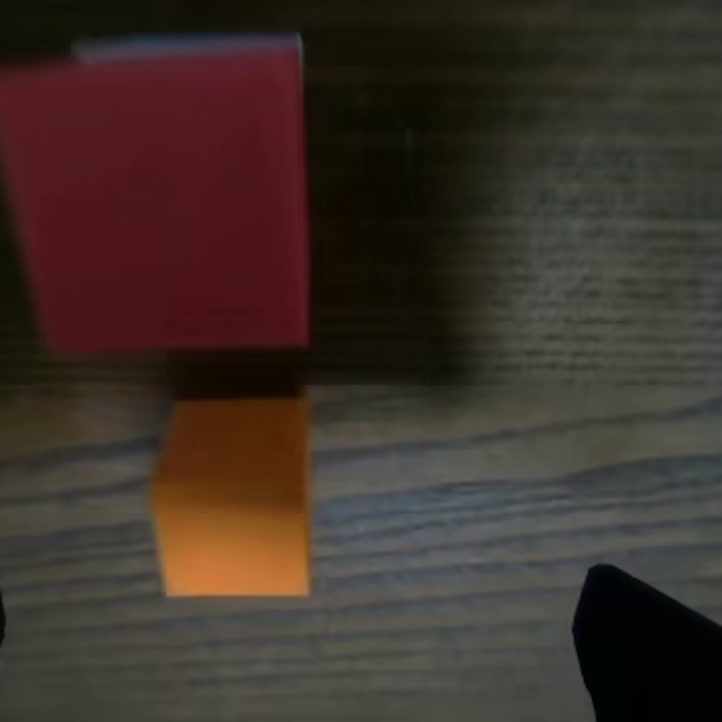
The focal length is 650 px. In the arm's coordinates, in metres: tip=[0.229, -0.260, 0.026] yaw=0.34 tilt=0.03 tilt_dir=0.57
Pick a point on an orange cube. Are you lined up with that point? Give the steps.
Orange cube: at (231, 500)
Going straight down, the gripper lands at: (284, 549)
Gap right in the picture ~ -0.008 m
Gap up in the picture ~ 0.010 m
Picture right, in the arm's axes = (cos(yaw), sin(yaw)) = (cos(0.34), sin(0.34)) = (0.943, 0.333)
Picture up, in the arm's axes = (-sin(yaw), cos(yaw)) = (-0.333, 0.943)
Move = gap right * picture right + gap up * picture up = -0.008 * (0.943, 0.333) + 0.010 * (-0.333, 0.943) = (-0.011, 0.007) m
Target = tip + move = (0.229, -0.260) + (-0.011, 0.007) = (0.218, -0.253) m
Distance to move = sqrt((-0.011)**2 + 0.007**2) = 0.013 m
Lined up (within 0.02 m)? 0.013 < 0.02, so yes
